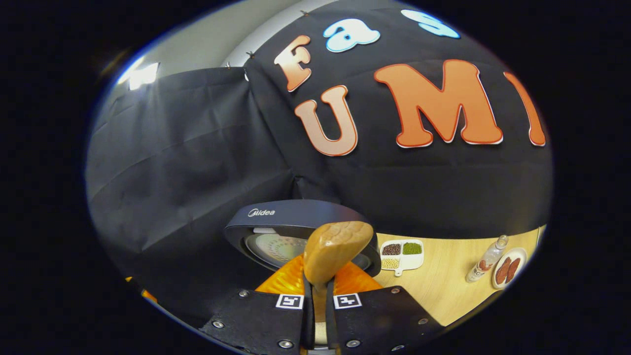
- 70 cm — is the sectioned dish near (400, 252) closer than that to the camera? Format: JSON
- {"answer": true}
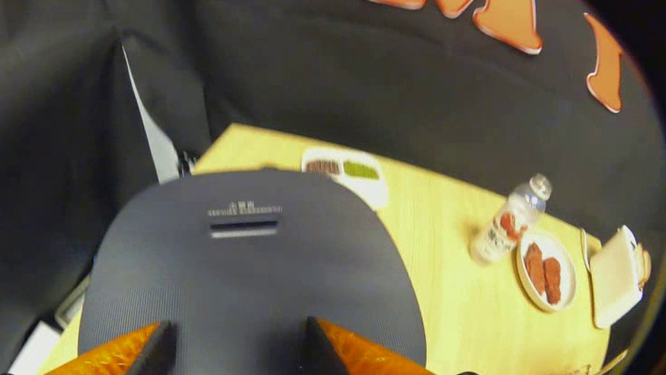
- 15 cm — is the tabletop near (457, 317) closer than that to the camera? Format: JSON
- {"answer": false}
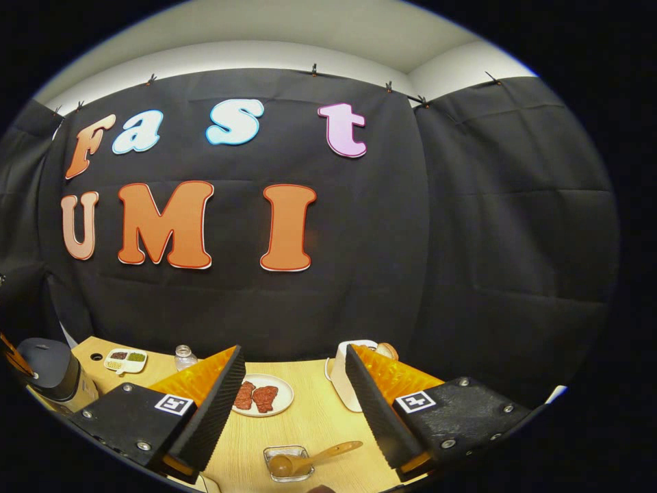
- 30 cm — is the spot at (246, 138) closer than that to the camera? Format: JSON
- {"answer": false}
